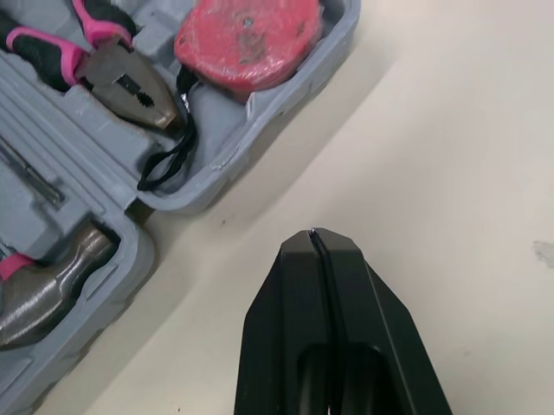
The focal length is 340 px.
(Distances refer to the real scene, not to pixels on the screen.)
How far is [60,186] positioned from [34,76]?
0.195 ft

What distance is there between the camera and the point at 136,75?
14.7cm

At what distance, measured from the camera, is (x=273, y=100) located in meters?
0.135

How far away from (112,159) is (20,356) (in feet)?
0.267

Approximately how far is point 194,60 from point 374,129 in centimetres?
8.1

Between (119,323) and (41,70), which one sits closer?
(119,323)

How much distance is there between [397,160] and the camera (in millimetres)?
137

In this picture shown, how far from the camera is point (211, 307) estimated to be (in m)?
0.131

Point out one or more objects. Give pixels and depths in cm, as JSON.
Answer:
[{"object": "tape measure", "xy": [246, 36], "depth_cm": 14.2}]

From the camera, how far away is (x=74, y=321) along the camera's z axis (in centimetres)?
12.3

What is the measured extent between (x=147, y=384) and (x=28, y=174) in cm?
10.0

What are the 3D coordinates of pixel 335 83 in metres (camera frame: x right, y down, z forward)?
(0.024, -0.054, 0.149)

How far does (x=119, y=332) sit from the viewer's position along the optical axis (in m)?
0.133

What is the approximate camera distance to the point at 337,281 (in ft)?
0.220

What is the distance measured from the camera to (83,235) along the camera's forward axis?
0.430ft

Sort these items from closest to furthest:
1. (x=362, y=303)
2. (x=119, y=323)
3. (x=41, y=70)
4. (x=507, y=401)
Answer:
(x=362, y=303) → (x=507, y=401) → (x=119, y=323) → (x=41, y=70)

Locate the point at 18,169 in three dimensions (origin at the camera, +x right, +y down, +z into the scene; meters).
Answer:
(-0.112, -0.017, 0.144)

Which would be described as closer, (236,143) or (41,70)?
(236,143)
